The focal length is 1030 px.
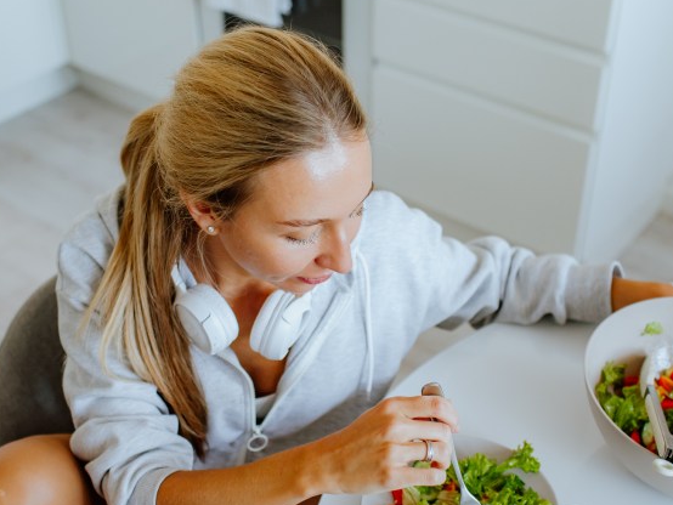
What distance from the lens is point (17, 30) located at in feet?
10.2

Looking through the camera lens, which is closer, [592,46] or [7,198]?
[592,46]

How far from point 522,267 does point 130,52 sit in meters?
2.12

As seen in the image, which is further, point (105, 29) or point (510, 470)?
point (105, 29)

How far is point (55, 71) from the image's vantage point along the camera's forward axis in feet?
11.1

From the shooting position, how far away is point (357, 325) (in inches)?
50.4

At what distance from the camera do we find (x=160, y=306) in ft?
3.87

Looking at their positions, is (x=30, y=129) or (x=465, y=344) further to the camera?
(x=30, y=129)

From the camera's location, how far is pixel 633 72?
226 cm

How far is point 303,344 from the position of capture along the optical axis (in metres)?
1.24

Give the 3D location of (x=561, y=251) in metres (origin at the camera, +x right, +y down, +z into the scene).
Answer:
(0.53, 0.00, 2.42)

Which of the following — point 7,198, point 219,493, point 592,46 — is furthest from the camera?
point 7,198

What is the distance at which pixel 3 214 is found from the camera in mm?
2835

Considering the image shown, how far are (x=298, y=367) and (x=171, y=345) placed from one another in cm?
16

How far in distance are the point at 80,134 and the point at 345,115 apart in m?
2.26

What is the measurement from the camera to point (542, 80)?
2231 millimetres

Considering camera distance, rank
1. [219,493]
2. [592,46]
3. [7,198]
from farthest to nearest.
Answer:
1. [7,198]
2. [592,46]
3. [219,493]

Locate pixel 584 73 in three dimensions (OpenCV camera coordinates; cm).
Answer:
(52, -37, 216)

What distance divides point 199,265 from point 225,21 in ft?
5.72

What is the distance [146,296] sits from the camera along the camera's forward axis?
3.83ft

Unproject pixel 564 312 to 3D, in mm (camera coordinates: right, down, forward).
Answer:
(275, 72, 1233)

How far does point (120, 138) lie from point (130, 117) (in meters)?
0.14

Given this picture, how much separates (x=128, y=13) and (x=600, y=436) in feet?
7.62
